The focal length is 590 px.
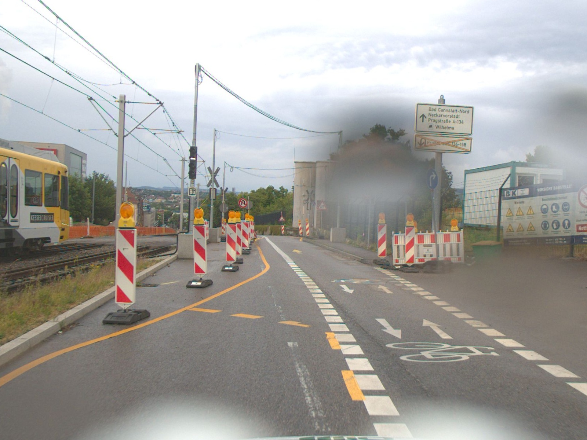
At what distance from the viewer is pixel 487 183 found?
2797cm

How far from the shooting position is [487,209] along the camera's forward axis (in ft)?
91.8

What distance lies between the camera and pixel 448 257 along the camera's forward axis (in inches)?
708

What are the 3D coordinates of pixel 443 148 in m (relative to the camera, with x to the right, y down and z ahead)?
(4.83, -2.19, 18.87)

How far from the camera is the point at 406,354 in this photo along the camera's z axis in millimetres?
6543

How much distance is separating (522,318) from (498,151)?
10631 millimetres

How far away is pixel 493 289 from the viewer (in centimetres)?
1273

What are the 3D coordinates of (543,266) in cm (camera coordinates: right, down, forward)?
(653, 116, 1525)

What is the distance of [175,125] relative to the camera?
3743 centimetres

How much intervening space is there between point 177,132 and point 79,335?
976 inches

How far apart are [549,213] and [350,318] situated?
985 cm

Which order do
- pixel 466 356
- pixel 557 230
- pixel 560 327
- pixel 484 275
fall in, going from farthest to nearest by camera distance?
1. pixel 557 230
2. pixel 484 275
3. pixel 560 327
4. pixel 466 356

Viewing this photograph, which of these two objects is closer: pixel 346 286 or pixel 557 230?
pixel 346 286

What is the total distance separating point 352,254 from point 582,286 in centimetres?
1171

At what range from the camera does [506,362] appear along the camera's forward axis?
6284mm

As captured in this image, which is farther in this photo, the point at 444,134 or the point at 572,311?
the point at 444,134

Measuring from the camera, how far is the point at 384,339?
24.9 ft

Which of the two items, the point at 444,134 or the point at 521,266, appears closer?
the point at 521,266

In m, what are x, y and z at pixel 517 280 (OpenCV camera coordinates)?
(5.23, 1.34, 13.63)

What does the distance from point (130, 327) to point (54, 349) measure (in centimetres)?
138

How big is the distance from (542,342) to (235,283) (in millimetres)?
7531

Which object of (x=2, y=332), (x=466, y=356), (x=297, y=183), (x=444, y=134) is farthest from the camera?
(x=297, y=183)

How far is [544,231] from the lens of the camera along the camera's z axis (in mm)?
16527
